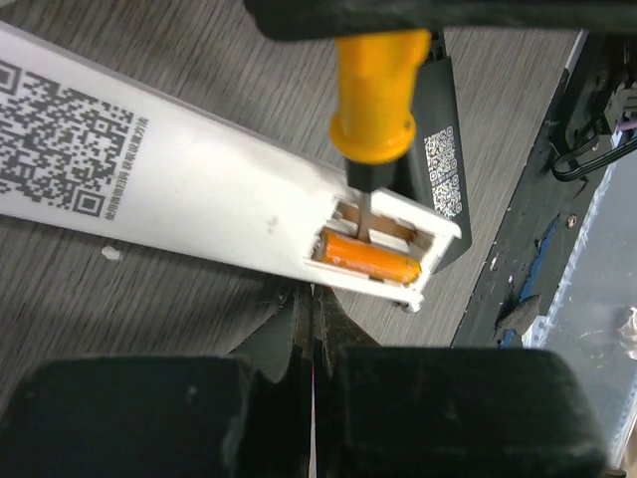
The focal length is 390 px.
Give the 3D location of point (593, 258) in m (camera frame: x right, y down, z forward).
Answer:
(0.239, 0.015, 0.337)

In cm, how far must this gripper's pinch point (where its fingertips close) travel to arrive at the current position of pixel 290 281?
0.8

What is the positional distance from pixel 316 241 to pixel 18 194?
0.235 feet

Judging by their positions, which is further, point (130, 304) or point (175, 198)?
point (130, 304)

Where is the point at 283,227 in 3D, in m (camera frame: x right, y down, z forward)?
(-0.010, -0.004, 0.109)

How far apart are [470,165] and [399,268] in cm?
10.1

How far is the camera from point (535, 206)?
259mm

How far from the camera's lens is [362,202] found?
0.384 ft

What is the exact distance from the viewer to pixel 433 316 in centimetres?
21.3

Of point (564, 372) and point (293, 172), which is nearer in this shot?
point (564, 372)

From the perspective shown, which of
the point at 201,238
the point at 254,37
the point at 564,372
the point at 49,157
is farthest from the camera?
the point at 254,37

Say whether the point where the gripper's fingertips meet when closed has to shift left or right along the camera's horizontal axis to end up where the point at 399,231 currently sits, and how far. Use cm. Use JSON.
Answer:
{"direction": "right", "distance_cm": 3.2}

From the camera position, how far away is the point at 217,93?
0.119m

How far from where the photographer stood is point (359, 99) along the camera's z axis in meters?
0.072

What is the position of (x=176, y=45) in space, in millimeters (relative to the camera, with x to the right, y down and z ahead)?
(-40, -55, 110)

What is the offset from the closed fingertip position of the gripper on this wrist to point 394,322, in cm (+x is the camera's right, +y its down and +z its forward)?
(4.1, 2.2, 4.5)

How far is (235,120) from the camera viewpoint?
124mm

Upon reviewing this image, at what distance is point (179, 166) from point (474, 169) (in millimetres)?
166

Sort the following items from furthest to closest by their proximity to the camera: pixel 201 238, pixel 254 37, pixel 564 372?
1. pixel 254 37
2. pixel 201 238
3. pixel 564 372

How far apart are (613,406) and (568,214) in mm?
347

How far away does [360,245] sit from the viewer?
0.407ft

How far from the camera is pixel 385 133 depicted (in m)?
0.080

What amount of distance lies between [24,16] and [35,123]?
0.033 m

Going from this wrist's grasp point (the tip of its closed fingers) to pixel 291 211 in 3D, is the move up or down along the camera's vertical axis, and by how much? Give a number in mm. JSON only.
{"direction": "up", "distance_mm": 26}

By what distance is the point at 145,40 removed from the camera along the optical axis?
105 millimetres

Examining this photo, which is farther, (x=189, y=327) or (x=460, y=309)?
(x=460, y=309)

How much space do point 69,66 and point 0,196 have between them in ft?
0.096
